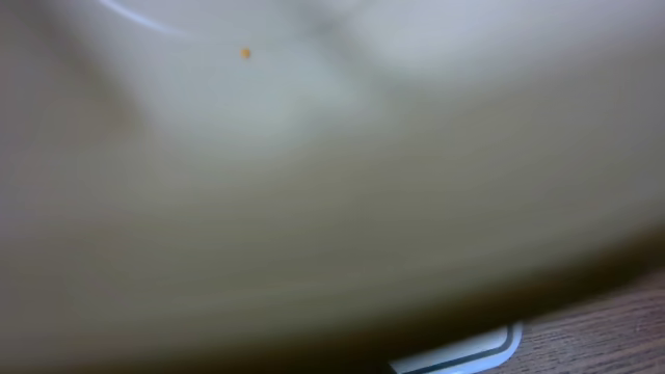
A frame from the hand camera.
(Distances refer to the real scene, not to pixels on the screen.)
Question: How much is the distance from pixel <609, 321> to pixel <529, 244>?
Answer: 1.9 in

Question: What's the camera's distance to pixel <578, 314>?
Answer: 5.4 in

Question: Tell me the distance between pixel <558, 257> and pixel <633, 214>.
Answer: 1.6 in

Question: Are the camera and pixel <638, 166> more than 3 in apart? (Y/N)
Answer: Y

